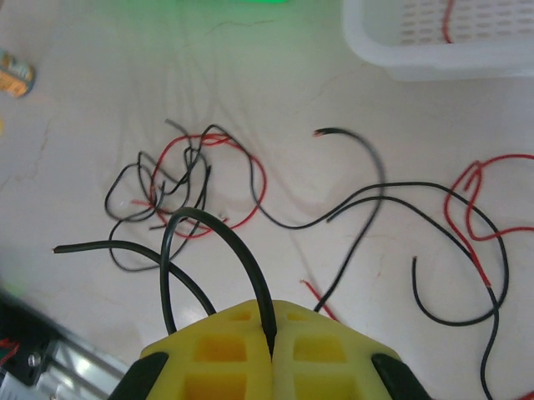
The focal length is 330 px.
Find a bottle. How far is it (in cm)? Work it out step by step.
Position in the image: (17, 74)
Edge pixels: (17, 58), (17, 97)
Size in the image = 97 - 58 = 39 px
True size ≈ 5.2 cm
Depth = focal length * true size / size in the image = 330 * 5.2 / 39 = 44.0 cm
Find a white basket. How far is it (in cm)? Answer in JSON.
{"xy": [395, 35], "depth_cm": 31.8}
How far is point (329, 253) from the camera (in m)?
0.313
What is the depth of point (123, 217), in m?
0.390
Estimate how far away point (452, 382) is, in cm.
26.9
